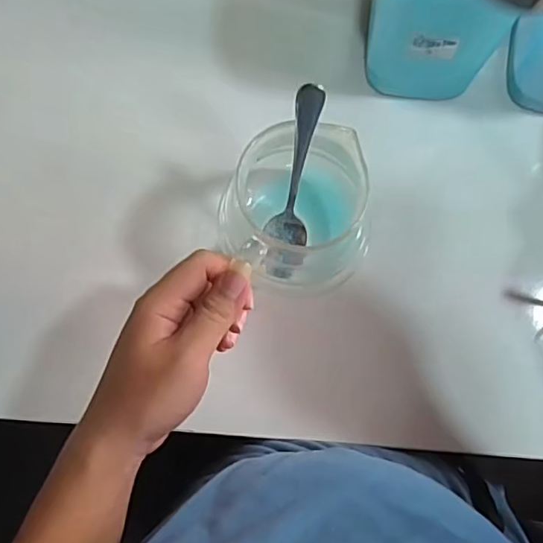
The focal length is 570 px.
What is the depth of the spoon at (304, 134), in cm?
35.8
